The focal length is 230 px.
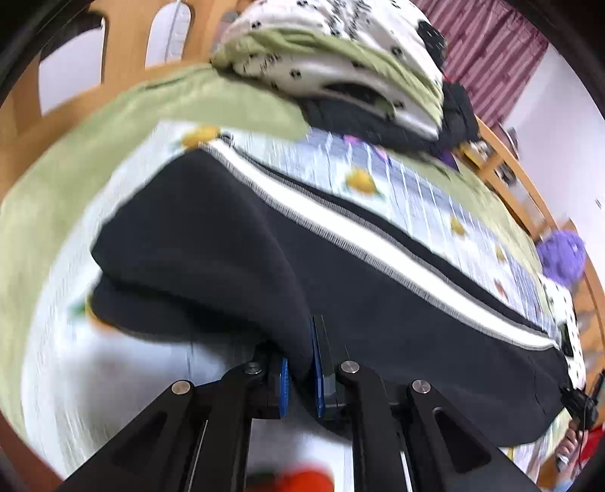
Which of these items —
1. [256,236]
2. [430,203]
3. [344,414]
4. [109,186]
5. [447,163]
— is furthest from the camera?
[447,163]

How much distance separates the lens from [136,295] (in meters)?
0.130

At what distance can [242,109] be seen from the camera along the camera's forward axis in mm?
359

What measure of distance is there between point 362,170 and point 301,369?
1.121 feet

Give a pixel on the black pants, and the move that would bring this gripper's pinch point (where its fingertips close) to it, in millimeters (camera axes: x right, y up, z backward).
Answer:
(212, 242), offset (-51, 47, -1)

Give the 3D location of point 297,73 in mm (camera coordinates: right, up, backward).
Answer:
(-3, 420, -393)

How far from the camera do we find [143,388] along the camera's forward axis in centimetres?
11.2

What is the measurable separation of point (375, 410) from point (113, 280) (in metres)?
0.171

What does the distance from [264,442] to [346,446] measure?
6.4 cm

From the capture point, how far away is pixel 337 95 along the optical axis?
0.421 m

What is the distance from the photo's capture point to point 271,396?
6.8 centimetres

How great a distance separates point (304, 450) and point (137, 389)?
12.2cm

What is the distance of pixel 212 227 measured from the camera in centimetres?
13.6

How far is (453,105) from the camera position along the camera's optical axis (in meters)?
0.507

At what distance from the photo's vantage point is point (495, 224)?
60.9 centimetres

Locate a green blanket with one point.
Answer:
(76, 159)

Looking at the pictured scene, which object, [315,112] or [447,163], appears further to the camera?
[447,163]

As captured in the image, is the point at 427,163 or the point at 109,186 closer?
the point at 109,186

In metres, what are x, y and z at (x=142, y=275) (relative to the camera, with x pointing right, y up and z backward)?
(-0.097, -0.008, -0.122)
